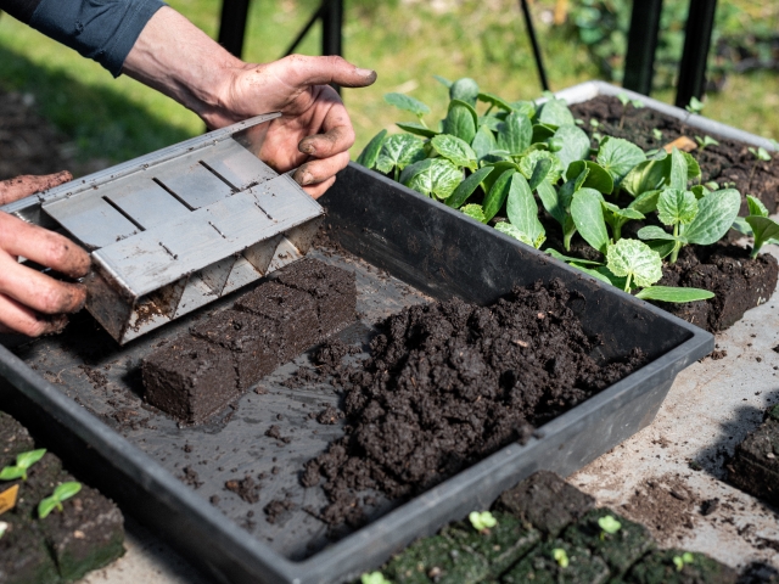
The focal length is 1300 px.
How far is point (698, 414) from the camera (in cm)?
86.3
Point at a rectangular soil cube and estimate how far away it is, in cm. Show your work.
Position in the image: (545, 501)
Endpoints: (498, 499), (594, 505)
Size in the image = √((594 − 498)² + (505 − 499)²) = 96 px
Physical size ≈ 5.5 cm
Distance = focal length × physical size ÷ size in the image = 1300 × 5.5 ÷ 96 = 74.5 cm
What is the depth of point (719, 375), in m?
0.90
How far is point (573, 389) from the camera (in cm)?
83.4
